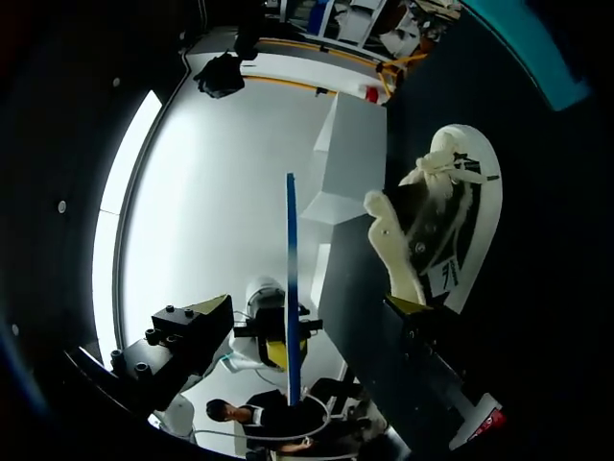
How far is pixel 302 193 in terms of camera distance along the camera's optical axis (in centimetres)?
168.1

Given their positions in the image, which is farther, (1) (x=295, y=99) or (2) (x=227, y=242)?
(1) (x=295, y=99)

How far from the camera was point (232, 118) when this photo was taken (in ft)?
5.417

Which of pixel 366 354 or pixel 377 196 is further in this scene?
pixel 366 354

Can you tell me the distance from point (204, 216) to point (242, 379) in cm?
154.4

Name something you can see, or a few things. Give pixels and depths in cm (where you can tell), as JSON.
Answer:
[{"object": "thin blue strip", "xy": [290, 278]}, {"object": "fleece-lined shoe", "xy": [451, 212], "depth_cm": 14.9}]

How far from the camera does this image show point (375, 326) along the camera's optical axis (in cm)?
33.4

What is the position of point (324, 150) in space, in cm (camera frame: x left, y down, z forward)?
(-6.5, -31.2, 77.2)

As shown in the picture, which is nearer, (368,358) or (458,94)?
(458,94)

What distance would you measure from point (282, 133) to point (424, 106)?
1608 mm

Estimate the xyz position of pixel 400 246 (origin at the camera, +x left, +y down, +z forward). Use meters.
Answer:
(-0.077, 0.015, 0.157)

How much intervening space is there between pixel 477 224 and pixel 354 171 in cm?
30.6

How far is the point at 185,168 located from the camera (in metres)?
1.571

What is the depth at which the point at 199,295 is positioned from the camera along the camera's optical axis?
1.504 metres

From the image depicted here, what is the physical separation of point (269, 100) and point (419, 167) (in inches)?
79.29

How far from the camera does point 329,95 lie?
1755 millimetres

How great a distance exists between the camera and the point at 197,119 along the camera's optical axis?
1619 mm

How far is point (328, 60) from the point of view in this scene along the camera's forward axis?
1.584 meters
